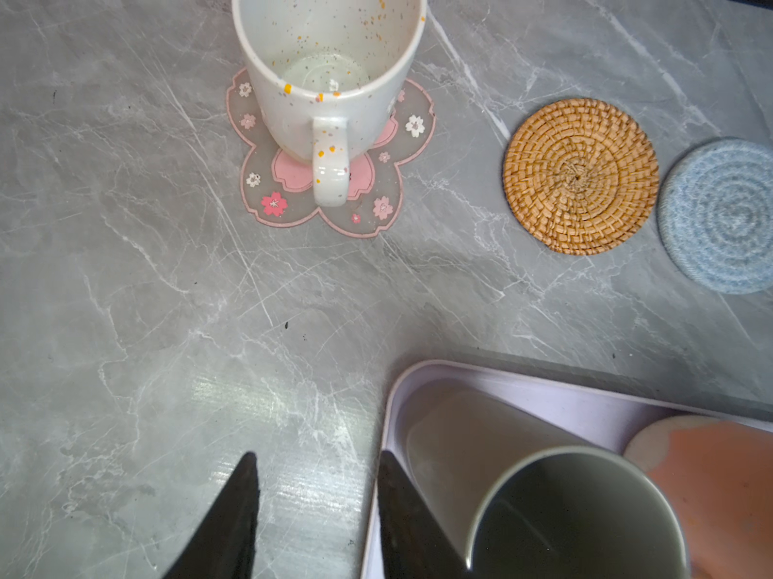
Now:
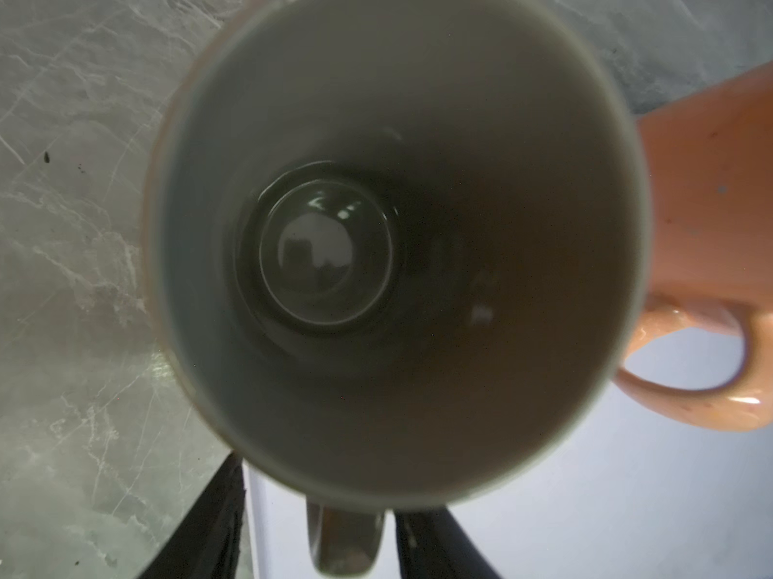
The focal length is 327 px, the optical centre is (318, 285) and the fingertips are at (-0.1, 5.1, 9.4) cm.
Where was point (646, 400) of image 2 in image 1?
out of view
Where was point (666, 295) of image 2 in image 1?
[707, 573]
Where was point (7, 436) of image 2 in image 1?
[204, 497]
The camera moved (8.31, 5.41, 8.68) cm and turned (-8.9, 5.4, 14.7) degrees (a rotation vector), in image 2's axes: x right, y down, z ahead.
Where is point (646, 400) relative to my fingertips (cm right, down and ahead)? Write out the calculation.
Match in image 1: out of view, so can't triangulate
Estimated depth ≈ 11.2 cm
Right of the camera ≈ 11.3 cm
Down from the camera ≈ 3.7 cm
From the fingertips = (right, down, depth) − fingertips = (11.3, 3.7, 11.2) − (-0.1, 5.1, 9.4) = (11.4, -1.4, 1.8) cm
Would closing now pinch that exact spot? no
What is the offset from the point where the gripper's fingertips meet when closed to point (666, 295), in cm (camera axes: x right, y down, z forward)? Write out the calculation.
Match in image 1: (707, 573)
Lens distortion: small, but non-square pixels can throw off triangulation
Estimated depth ≈ 12.2 cm
Right of the camera = (x − centre x) × depth / focal length = (666 − 318) × 12.2 / 327 = 13.0 cm
Down from the camera = (y − centre y) × depth / focal length = (295 − 285) × 12.2 / 327 = 0.4 cm
From the fingertips = (right, down, depth) − fingertips = (13.0, 0.4, 12.2) − (-0.1, 5.1, 9.4) = (13.1, -4.7, 2.8) cm
Would closing now pinch that exact spot? no
